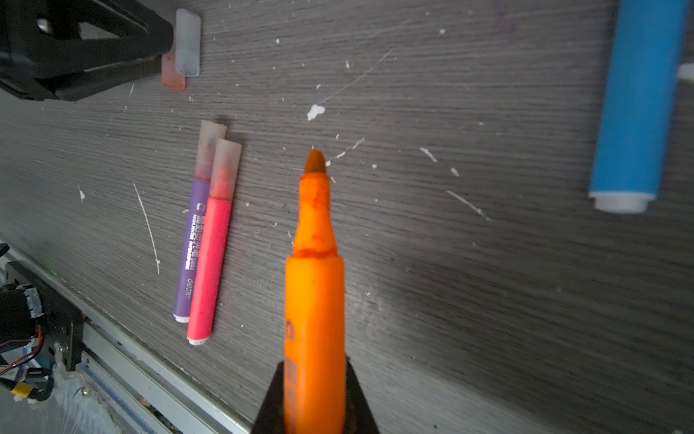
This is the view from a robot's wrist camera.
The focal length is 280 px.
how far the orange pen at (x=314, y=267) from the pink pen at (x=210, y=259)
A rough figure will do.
0.14 m.

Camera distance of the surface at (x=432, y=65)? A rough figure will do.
0.13 m.

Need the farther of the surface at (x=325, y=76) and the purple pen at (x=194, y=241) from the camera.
The purple pen at (x=194, y=241).

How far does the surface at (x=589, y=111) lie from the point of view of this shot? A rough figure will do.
0.11 m.

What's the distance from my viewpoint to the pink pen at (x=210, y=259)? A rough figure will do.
0.17 m.

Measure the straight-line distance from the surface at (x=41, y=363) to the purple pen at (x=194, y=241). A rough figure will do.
0.31 m.

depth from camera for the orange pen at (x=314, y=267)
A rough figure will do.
0.06 m.

